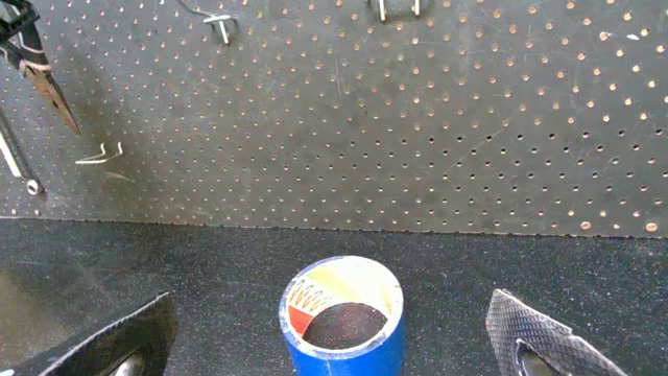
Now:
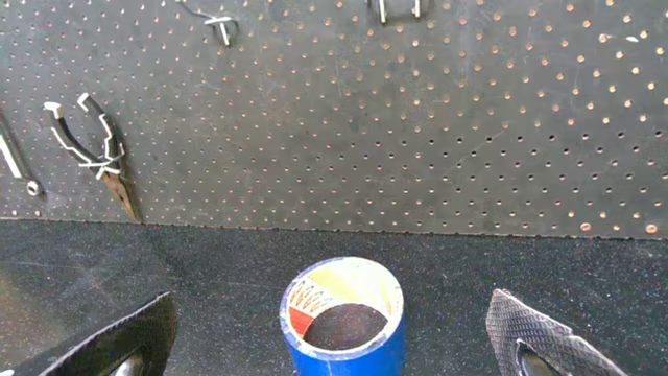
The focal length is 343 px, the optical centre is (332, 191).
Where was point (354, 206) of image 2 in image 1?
[353, 205]
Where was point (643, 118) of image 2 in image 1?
[644, 116]
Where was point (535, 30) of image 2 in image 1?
[536, 28]
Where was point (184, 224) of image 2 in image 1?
[183, 222]
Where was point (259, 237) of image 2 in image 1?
[258, 236]
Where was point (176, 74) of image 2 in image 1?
[175, 73]
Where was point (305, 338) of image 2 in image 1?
[304, 337]
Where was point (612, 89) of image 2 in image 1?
[612, 87]
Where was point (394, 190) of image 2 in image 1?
[393, 189]
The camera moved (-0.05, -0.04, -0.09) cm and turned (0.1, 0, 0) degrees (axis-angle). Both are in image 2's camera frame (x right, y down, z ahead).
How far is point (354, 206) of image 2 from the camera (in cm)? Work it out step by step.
In image 1: (353, 205)
Lens distortion: small
With the camera's turn undone = (353, 205) rotated by (-0.1, 0, 0) degrees = (353, 206)
Parallax in x = 353 - 354 = -1 px, too small to triangulate
Estimated depth ≈ 38.4 cm
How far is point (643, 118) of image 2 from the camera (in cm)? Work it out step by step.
In image 1: (644, 116)
Lens distortion: small
With the camera's turn undone = (644, 116) rotated by (-0.1, 0, 0) degrees = (644, 117)
Parallax in x = 644 - 643 = 1 px, too small to triangulate
Estimated depth ≈ 27.8 cm
